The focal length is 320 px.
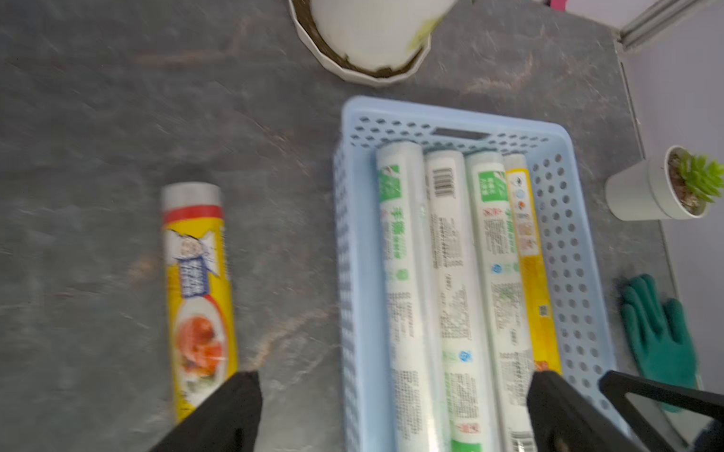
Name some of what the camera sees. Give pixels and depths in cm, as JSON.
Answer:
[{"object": "green glove", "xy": [658, 331], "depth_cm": 40.5}]

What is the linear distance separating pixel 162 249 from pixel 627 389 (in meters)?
0.350

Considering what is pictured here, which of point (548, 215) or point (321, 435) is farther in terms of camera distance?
point (548, 215)

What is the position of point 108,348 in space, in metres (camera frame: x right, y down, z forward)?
(-0.184, 0.083, 0.253)

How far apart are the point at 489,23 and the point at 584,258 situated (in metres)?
0.334

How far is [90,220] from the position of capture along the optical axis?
262 millimetres

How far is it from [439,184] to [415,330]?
0.130 meters

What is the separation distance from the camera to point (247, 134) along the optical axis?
0.307 m

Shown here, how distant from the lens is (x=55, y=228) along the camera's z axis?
25.5 cm

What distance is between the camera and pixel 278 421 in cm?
27.6

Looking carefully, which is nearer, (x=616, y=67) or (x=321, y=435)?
(x=321, y=435)

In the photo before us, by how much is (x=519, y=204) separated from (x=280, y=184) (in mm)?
254

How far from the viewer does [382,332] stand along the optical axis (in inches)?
12.27

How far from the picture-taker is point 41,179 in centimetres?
25.7

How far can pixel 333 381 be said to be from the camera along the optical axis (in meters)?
0.293

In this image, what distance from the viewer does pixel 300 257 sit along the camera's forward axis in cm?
30.2

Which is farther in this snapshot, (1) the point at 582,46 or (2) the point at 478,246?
(1) the point at 582,46

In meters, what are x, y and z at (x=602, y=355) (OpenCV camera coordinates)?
(0.232, 0.117, 0.296)
